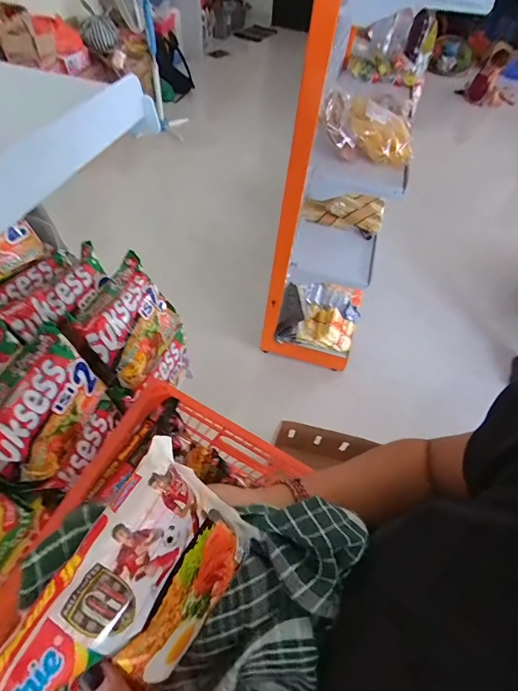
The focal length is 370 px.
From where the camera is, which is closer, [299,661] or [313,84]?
[299,661]

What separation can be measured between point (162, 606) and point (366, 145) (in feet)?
3.598

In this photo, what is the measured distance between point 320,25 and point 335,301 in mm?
996

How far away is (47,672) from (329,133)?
113.0 centimetres

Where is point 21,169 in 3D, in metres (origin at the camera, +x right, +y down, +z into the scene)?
(-0.143, -0.106, 0.221)

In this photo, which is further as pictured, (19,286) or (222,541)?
(19,286)

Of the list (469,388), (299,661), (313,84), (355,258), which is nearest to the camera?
(299,661)

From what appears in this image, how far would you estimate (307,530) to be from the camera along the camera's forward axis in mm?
231

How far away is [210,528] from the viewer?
195mm

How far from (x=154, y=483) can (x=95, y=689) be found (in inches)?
3.42

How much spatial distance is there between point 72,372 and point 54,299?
0.102 meters

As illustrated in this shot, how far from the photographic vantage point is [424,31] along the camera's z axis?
1.381m

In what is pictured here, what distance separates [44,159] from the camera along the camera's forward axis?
0.235 metres

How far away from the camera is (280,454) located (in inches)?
16.60

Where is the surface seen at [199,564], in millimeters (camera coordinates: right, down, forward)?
(-30, 111, 187)

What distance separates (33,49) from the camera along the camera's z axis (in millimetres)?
1883

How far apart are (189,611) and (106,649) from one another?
43 millimetres

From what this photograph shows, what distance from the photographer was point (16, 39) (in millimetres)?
1823

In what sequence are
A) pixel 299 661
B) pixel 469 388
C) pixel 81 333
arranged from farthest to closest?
1. pixel 469 388
2. pixel 81 333
3. pixel 299 661

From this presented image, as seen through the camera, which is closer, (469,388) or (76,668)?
(76,668)

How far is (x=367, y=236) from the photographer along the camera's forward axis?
136.9cm

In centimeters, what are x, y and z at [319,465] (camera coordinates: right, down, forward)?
(23.0, 45.7, 139.6)

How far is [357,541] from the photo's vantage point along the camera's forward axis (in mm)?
235
